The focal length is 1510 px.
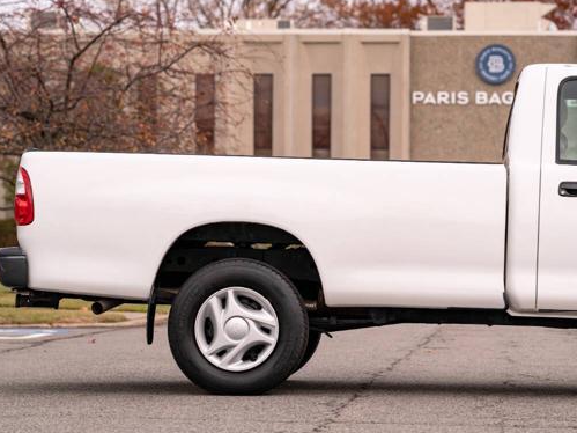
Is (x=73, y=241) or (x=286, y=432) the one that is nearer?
(x=286, y=432)

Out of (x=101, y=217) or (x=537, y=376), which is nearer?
(x=101, y=217)

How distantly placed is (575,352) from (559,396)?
5.12 meters

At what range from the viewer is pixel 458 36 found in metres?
50.3

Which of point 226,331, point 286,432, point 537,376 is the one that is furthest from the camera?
point 537,376

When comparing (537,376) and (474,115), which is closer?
(537,376)

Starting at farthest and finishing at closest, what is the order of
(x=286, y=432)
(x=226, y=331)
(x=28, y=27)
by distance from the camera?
(x=28, y=27) > (x=226, y=331) > (x=286, y=432)

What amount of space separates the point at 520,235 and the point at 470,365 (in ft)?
12.3

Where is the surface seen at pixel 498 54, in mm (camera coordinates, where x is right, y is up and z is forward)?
(7011, 5374, 50034)

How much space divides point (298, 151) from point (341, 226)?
42.1 metres

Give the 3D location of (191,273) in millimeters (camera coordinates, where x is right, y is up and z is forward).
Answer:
(-652, -384, 10122)

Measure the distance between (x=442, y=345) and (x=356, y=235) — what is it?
6.60m

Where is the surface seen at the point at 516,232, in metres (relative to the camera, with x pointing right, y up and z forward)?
(1.43, -0.10, 9.46)

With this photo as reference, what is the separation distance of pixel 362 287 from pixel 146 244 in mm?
1407

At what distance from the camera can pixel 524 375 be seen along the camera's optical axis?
465 inches

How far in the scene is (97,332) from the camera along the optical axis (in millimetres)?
18762

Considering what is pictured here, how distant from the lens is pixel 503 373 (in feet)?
39.6

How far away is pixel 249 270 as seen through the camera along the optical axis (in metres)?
9.49

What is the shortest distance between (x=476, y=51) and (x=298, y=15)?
15.3 meters

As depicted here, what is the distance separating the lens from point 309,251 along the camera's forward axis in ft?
31.7

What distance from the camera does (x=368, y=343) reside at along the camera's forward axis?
16.2 metres

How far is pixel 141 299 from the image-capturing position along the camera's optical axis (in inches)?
381

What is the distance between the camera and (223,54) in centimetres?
2659
